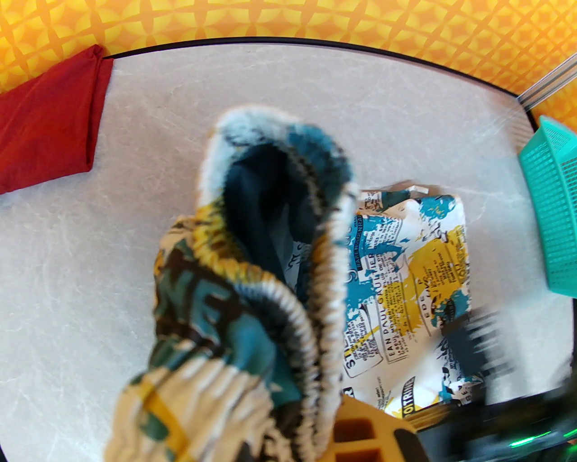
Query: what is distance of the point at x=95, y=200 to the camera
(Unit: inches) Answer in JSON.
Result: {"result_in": 11.0}
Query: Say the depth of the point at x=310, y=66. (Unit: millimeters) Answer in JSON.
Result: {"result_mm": 364}
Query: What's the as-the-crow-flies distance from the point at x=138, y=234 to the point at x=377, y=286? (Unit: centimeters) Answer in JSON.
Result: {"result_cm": 25.8}
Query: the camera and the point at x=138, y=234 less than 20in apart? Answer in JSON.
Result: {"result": true}
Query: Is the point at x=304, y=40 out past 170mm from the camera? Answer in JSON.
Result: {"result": true}
